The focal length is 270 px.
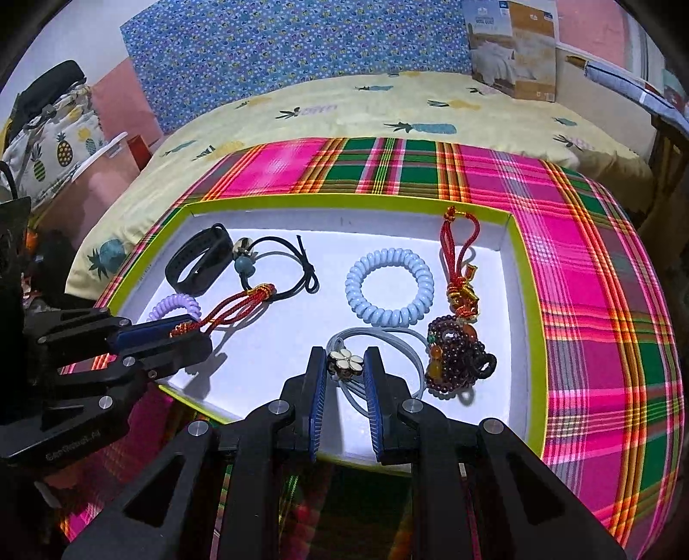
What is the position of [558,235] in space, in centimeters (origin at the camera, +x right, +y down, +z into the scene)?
(18.2, -4.5, 16.6)

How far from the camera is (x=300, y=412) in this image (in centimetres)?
7.8

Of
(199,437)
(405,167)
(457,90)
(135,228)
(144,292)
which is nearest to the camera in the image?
(199,437)

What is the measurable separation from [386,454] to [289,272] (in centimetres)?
13.8

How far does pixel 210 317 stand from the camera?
0.14 meters

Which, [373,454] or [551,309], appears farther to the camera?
[551,309]

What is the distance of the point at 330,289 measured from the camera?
0.544 feet

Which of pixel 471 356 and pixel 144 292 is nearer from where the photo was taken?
pixel 471 356

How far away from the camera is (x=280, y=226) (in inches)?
8.14

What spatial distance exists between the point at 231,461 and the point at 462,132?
25.65 inches

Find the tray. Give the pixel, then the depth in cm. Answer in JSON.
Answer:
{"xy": [523, 328], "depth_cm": 11.2}

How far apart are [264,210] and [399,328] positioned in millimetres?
140

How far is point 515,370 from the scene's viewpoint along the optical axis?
4.35 inches

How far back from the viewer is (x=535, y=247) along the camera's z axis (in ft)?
0.53

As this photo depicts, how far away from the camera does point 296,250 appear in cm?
18.1

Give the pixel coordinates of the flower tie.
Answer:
[345,361]

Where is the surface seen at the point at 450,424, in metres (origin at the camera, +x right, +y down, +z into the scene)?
(0.034, 0.043, 0.071)

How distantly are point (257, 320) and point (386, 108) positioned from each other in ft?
2.46

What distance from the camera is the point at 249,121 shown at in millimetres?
745
